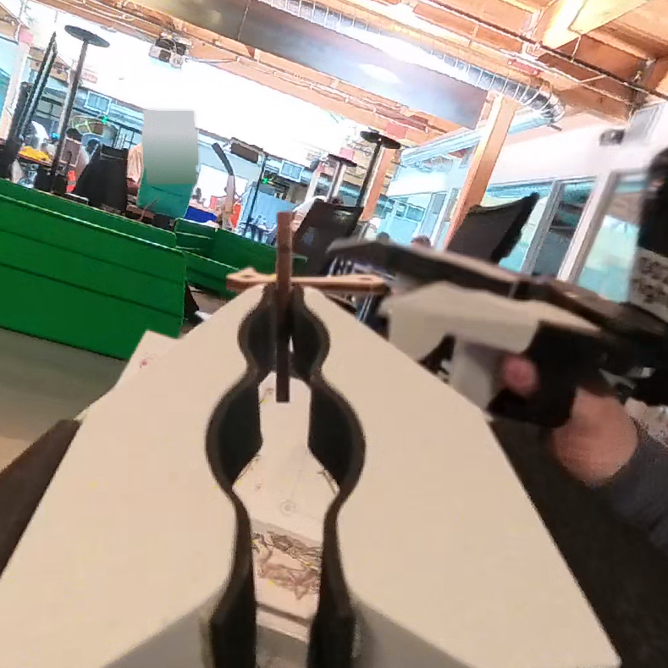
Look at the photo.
Where along the depth axis is the thin dark wooden stick at <284, 305>, counting from the camera? Use centimeters. Tell me briefly.
Close to 12.9 cm.
is the point at <334, 506> nearer to camera compared to the point at <621, 428>
Write 1 for yes and 0 for no.
1
From the camera, how far is the point at <71, 422>? Use centimeters. Tell me briefly.
Approximately 9.4 cm.
The point at <630, 636> from the thin dark wooden stick at <284, 305>, distance? Use centimeters. Tell me briefly.
Around 8.0 cm.
From this vantage point, how far off is the point at <416, 615>? Use centimeters. Answer in a sentence.
I'd say 6.9 cm.
Depth check: which is nearer the camera, the point at <142, 329> or the point at <189, 459>? Tell me briefly.
The point at <189, 459>, I think.
